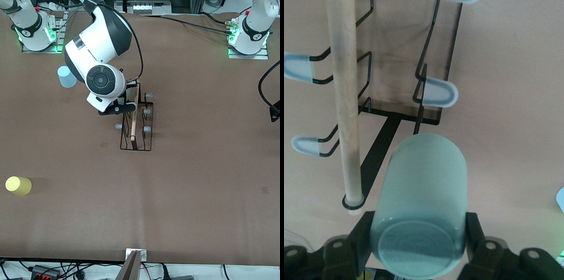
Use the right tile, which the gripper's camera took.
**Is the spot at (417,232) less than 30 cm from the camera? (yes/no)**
Yes.

